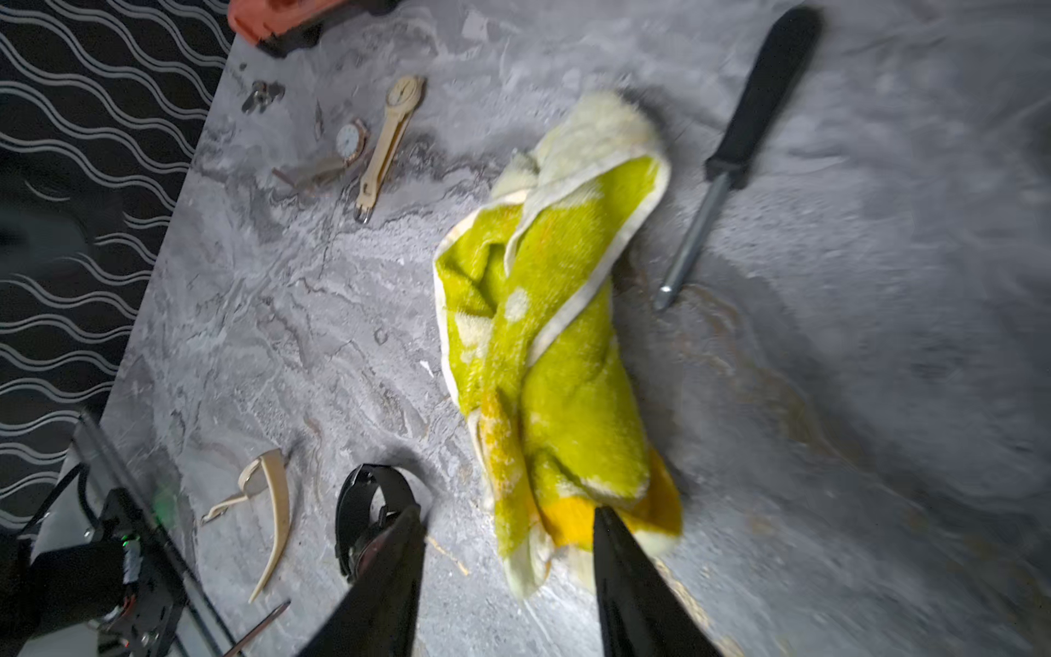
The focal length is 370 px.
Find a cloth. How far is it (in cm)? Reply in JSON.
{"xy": [534, 373], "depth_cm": 16.6}
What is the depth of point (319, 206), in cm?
34.3
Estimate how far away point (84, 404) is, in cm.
53.4
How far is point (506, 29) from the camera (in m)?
0.271
